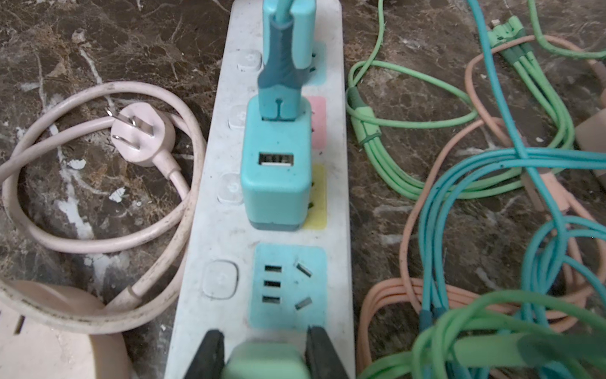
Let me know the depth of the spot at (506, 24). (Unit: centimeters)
24.3cm.
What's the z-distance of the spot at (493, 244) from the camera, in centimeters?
17.9cm.
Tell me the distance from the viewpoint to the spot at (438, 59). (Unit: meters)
0.230m.
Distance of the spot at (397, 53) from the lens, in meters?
0.230m.
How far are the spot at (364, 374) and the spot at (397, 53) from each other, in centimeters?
20.4cm.
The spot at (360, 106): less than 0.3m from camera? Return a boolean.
True
